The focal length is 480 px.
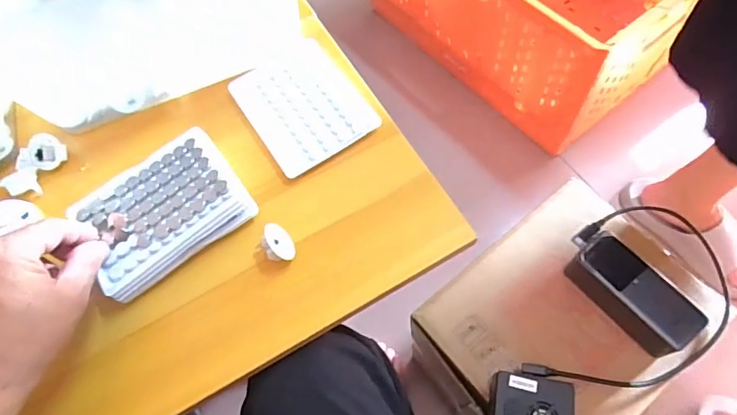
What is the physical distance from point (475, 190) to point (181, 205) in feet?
2.226

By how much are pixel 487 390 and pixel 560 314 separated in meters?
0.116

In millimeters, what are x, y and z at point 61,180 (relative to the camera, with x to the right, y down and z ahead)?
(-287, -25, 450)

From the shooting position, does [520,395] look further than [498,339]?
No

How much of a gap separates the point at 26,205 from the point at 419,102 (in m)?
0.829

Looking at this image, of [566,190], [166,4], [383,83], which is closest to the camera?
[166,4]

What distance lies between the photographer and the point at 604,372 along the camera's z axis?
0.493 meters

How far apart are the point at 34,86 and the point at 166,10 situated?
0.488 feet

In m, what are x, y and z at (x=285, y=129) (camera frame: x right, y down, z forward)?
(-0.075, -0.071, 0.435)

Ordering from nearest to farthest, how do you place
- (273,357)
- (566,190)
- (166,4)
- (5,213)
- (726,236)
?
(273,357)
(5,213)
(166,4)
(566,190)
(726,236)

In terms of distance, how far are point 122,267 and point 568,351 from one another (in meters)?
0.440

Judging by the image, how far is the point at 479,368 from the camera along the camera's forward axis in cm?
52.0

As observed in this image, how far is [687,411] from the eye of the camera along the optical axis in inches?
28.22

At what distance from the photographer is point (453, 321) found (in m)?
0.540

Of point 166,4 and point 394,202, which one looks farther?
point 166,4

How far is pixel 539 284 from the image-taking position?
1.786 feet

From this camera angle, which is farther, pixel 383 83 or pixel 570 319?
pixel 383 83

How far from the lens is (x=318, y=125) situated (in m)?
0.437

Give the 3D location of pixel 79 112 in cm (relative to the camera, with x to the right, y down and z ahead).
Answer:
(-27.0, -8.8, 44.9)

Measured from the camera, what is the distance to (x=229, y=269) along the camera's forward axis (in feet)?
1.292

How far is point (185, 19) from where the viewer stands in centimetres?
50.9

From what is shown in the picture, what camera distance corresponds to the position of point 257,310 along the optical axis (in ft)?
1.242

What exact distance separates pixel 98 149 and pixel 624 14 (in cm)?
102.5
